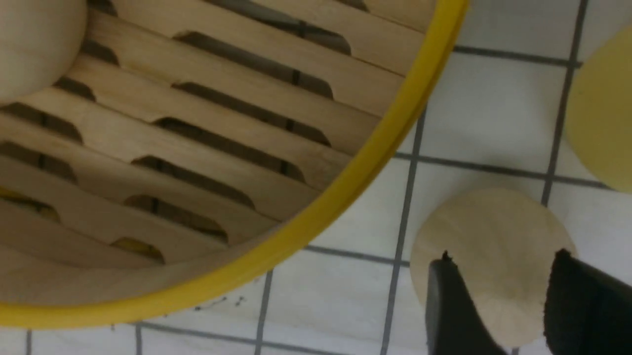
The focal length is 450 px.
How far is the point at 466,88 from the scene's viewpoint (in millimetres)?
168

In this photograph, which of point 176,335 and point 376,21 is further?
point 176,335

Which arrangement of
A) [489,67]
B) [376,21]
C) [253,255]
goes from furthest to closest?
[489,67] → [376,21] → [253,255]

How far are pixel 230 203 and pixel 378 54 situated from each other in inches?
2.66

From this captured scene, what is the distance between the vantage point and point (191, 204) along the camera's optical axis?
5.88 inches

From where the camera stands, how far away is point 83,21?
133 millimetres

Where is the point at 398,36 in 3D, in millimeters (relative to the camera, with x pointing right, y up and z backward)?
(22, 45, -136)

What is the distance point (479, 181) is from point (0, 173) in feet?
0.555

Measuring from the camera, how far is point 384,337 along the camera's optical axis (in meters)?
0.175

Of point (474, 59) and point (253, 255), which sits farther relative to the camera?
point (474, 59)

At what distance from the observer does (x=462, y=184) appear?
0.557ft

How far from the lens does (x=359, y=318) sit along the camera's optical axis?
0.575 feet

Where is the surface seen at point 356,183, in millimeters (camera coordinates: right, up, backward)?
(7, 1, -106)

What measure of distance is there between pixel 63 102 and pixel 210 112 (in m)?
0.049

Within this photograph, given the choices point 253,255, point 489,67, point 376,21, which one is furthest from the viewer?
point 489,67

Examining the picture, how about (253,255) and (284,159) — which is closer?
(253,255)

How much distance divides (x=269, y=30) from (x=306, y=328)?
0.372 ft

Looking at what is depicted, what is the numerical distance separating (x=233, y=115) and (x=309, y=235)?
55 mm

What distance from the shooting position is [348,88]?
0.139 metres

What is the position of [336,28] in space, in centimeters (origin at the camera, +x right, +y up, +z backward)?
(0.3, 4.9, -13.9)

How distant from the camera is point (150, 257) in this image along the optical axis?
15.1cm

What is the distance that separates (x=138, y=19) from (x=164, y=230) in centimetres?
7.0

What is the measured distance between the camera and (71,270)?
148mm
